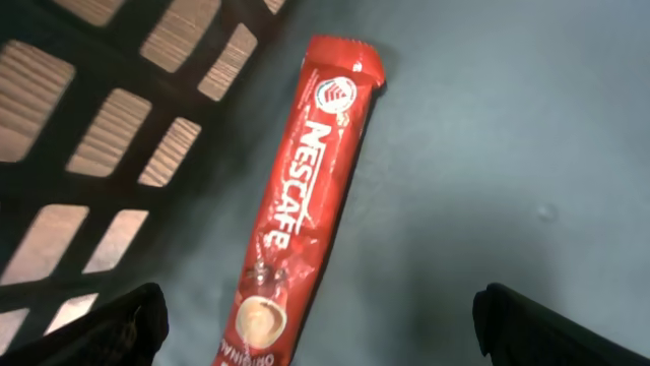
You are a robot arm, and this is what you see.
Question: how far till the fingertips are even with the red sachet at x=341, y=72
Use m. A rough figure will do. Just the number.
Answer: 0.05

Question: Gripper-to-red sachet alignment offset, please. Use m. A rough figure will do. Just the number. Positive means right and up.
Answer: [0.01, 0.06]

